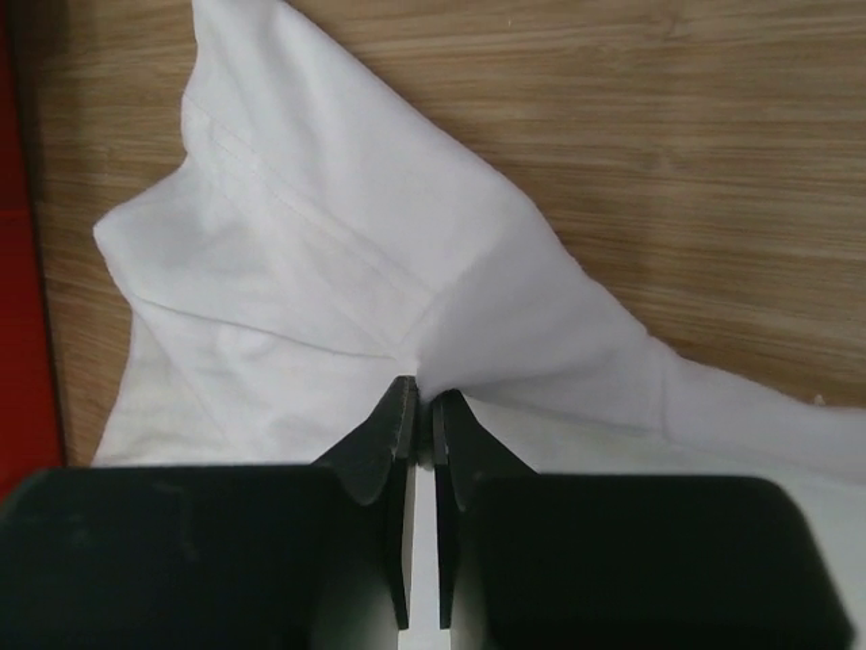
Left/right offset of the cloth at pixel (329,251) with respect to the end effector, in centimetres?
3.2 to the left
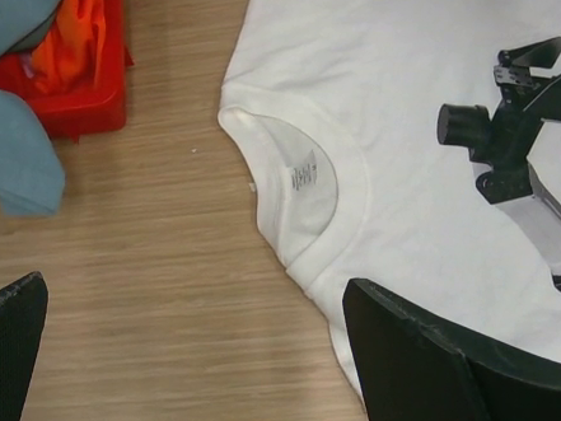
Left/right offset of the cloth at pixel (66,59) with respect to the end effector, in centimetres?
10.9 to the left
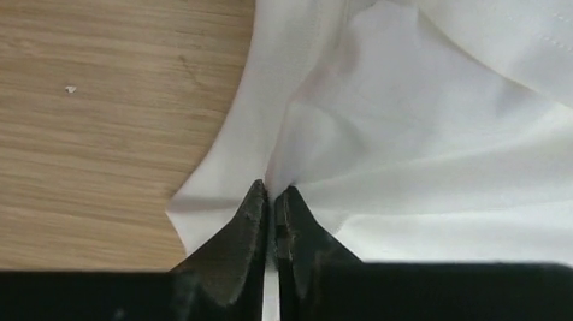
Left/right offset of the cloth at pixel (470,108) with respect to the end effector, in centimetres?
5.9 to the right
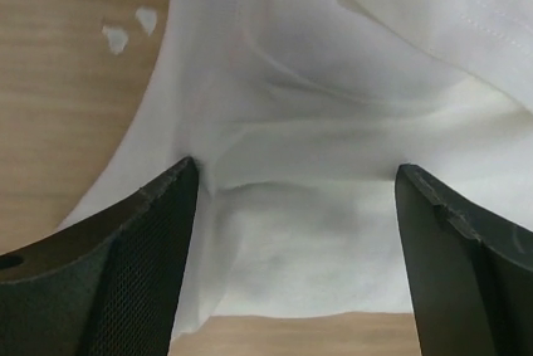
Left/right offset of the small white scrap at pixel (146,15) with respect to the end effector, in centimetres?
4.2 to the left
